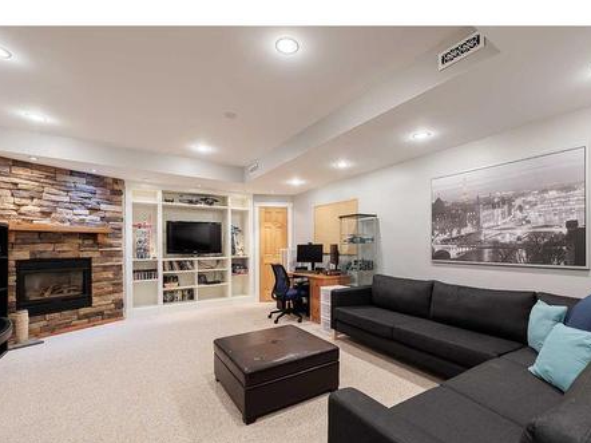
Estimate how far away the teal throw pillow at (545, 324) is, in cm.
212.5
